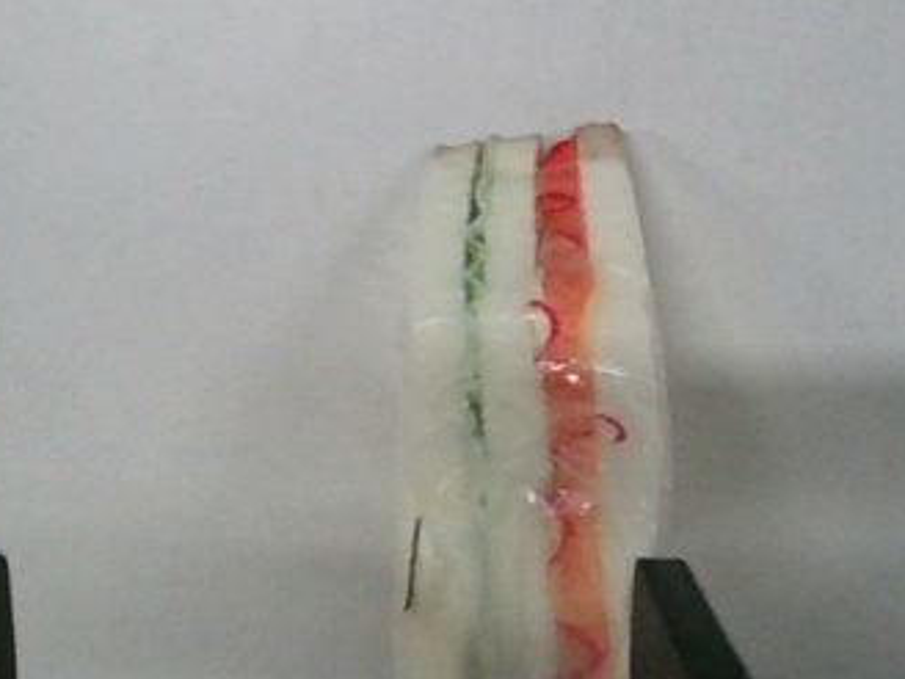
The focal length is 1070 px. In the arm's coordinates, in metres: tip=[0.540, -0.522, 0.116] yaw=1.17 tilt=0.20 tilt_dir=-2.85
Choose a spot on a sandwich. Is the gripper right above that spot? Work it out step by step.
Sandwich: at (528, 467)
Going straight down, the gripper lands at: (418, 429)
Error right in the image ≈ 0.029 m
Error up in the image ≈ 0.007 m (measured parallel to the ground, though from here the point appears below the landing spot)
Image right, in the arm's axes = (cos(yaw), sin(yaw)) = (cos(1.17), sin(1.17)) = (0.390, 0.921)
Image up, in the arm's axes = (-sin(yaw), cos(yaw)) = (-0.921, 0.390)
Move = error right × image right + error up × image up = 0.029 × (0.390, 0.921) + 0.007 × (-0.921, 0.390) = (0.005, 0.029) m
Goal = tip + move = (0.540, -0.522) + (0.005, 0.029) = (0.545, -0.493) m
Distance to move = √(0.005² + 0.029²) = 0.029 m
Lined up (within 0.02 m)? 0.029 ≥ 0.02, so no
